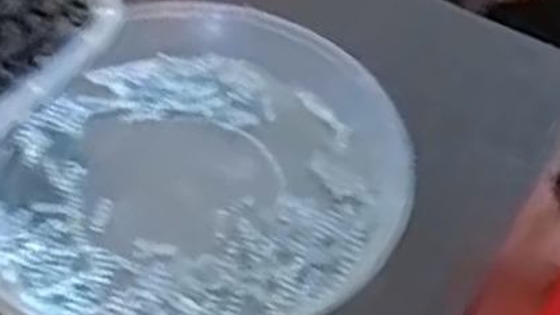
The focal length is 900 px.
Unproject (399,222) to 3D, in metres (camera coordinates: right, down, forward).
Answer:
(0.062, 0.034, 0.468)

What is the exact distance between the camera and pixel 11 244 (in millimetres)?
464

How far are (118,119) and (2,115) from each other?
0.091m

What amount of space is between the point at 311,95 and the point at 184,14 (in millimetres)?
93

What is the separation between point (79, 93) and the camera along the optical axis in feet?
1.763

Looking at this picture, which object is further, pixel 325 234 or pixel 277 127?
pixel 277 127

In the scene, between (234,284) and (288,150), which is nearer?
(234,284)

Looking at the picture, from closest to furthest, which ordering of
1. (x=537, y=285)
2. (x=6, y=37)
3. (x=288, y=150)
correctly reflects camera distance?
(x=6, y=37), (x=288, y=150), (x=537, y=285)

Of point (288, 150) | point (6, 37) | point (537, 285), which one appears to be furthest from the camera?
point (537, 285)

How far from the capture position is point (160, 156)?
51.5 centimetres

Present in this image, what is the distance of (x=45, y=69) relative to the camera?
469mm

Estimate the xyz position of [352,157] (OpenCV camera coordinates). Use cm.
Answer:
(4.1, 0.0, 51.4)

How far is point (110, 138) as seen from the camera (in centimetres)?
51.9

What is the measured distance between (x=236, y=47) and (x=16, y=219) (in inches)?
6.62

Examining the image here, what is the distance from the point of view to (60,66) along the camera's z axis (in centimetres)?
47.4

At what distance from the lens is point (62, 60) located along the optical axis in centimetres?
47.5

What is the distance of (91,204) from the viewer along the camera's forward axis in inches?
19.09

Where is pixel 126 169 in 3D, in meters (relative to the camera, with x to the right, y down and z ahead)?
(-0.085, 0.007, 0.501)

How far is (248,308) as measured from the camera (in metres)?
0.446

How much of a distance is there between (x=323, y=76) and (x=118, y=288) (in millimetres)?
179

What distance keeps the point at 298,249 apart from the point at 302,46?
5.31 inches

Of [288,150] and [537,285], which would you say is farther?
[537,285]

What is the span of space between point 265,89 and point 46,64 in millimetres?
136
